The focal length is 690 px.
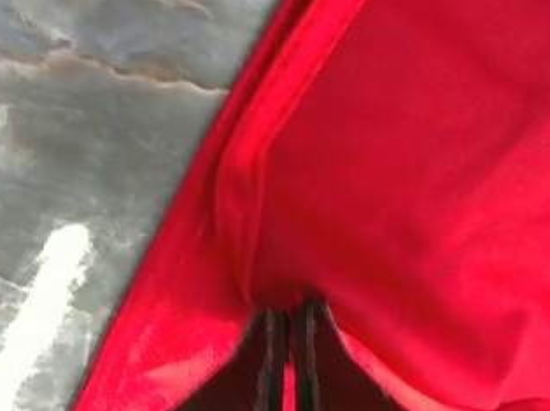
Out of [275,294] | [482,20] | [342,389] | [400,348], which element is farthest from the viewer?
[400,348]

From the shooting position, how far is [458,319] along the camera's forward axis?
0.176 meters

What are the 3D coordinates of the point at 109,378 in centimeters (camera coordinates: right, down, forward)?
(-3.8, 4.0, 15.7)

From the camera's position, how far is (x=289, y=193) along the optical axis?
0.135 m

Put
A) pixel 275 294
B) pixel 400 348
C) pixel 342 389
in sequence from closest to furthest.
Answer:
pixel 342 389 < pixel 275 294 < pixel 400 348

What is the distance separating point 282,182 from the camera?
13.4 cm

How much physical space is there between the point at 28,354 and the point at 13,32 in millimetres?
74

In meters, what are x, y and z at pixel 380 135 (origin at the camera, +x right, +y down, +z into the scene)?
(0.021, -0.013, 0.133)

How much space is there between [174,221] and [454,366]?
0.096 m

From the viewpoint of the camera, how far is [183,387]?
164 millimetres

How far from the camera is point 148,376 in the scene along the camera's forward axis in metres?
0.159

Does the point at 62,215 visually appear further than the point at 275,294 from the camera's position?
No

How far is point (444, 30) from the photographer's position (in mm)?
121

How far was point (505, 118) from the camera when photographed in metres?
0.137

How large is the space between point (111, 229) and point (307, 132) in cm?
4.1

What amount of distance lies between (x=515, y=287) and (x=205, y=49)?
0.353ft

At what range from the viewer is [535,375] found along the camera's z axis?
20.3 centimetres

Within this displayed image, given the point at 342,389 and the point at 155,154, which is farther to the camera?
the point at 155,154

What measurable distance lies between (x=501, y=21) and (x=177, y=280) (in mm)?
81

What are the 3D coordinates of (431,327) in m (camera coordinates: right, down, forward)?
(0.040, 0.031, 0.174)

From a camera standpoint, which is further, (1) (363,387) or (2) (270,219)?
(2) (270,219)

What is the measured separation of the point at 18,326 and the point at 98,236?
2.9 centimetres

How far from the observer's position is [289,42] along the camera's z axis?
114 mm
